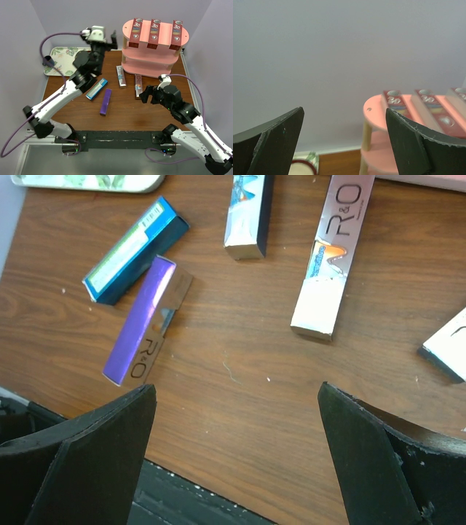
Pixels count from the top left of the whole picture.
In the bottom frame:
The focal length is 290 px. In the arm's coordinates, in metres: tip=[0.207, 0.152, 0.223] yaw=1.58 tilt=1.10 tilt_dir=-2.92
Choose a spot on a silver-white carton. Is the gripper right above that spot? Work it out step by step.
Silver-white carton: at (335, 255)
Spot straight below the gripper: (307, 399)
Error right in the picture ≈ 0.044 m
Error up in the picture ≈ 0.155 m
Picture right, in the arm's axes = (cos(yaw), sin(yaw)) = (cos(1.58), sin(1.58)) = (-0.009, 1.000)
Picture up, in the arm's axes = (-sin(yaw), cos(yaw)) = (-1.000, -0.009)
Move = error right * picture right + error up * picture up = 0.044 * (-0.009, 1.000) + 0.155 * (-1.000, -0.009) = (-0.155, 0.043) m
Goal = tip + move = (0.207, 0.152) + (-0.155, 0.043) = (0.052, 0.195) m
Distance to move = sqrt((-0.155)^2 + 0.043^2) = 0.161 m
Lined up (within 0.02 m)? 0.161 >= 0.02, so no
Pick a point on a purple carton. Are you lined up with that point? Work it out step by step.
Purple carton: at (141, 321)
Spot straight below the gripper: (307, 399)
Error right in the picture ≈ -0.212 m
Error up in the picture ≈ 0.106 m
Picture right, in the arm's axes = (cos(yaw), sin(yaw)) = (cos(1.58), sin(1.58)) = (-0.009, 1.000)
Picture up, in the arm's axes = (-sin(yaw), cos(yaw)) = (-1.000, -0.009)
Move = error right * picture right + error up * picture up = -0.212 * (-0.009, 1.000) + 0.106 * (-1.000, -0.009) = (-0.104, -0.213) m
Goal = tip + move = (0.207, 0.152) + (-0.104, -0.213) = (0.103, -0.061) m
Distance to move = sqrt((-0.104)^2 + (-0.213)^2) = 0.237 m
Lined up (within 0.02 m)? 0.237 >= 0.02, so no
